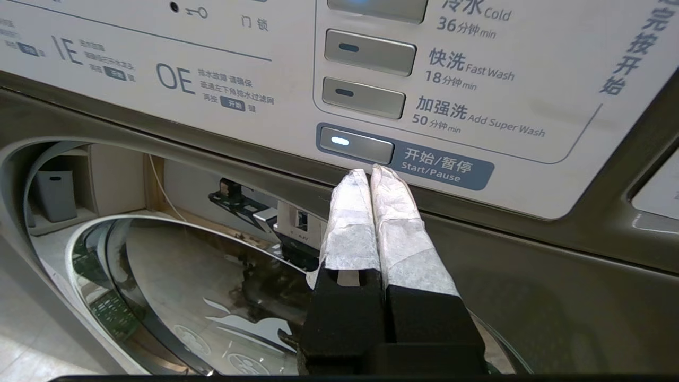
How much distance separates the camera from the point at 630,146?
5.25 inches

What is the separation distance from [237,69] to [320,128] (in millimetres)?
49

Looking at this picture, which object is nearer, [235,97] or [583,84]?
[583,84]

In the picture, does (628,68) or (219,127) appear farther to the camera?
(219,127)

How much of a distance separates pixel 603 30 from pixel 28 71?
300 millimetres

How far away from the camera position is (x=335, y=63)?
0.15 meters

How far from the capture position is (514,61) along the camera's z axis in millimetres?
127

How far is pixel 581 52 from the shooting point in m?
0.12

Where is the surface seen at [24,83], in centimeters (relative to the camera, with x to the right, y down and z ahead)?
(-20.6, -7.0, 22.4)

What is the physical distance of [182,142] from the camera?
20.9 centimetres

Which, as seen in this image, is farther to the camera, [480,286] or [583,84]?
[480,286]

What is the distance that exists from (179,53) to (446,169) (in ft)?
0.47

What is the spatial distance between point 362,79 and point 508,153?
0.238ft

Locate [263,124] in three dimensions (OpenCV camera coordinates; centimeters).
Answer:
(-4.0, -3.5, 18.1)

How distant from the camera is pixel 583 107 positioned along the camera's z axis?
0.425 feet

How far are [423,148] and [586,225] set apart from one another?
0.09 metres

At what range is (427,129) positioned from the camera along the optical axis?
155 millimetres

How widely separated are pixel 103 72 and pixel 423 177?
0.612 feet

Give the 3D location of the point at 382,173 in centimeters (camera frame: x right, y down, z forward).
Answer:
(2.0, -0.8, 15.9)

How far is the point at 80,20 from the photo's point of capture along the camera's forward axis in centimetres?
17.6

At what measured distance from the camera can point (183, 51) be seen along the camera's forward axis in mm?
168
